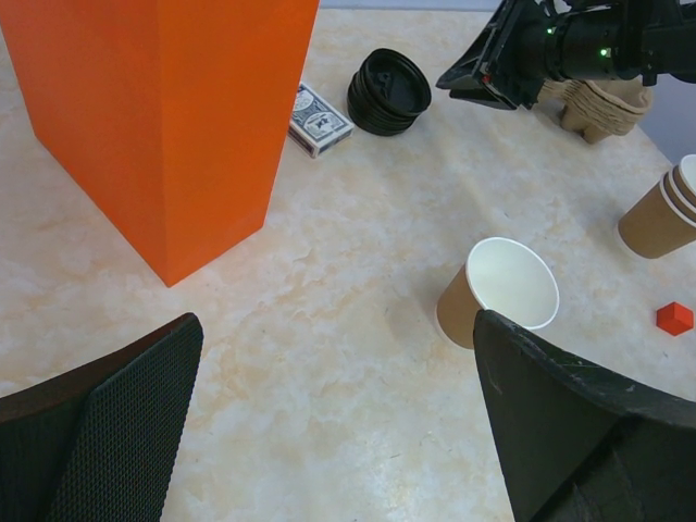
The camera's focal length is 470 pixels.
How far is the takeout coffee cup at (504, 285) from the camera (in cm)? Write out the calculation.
True span ≈ 10.5 cm
Opposite edges: (437, 306), (550, 272)
Apparent span = √((550 - 437)² + (306 - 272)²) = 118 px
Distance from the camera = focal length × true span / apparent span = 470 × 10.5 / 118 = 41.8 cm
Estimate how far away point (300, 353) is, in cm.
41.1
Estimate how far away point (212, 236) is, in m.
0.40
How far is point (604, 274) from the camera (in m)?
0.57
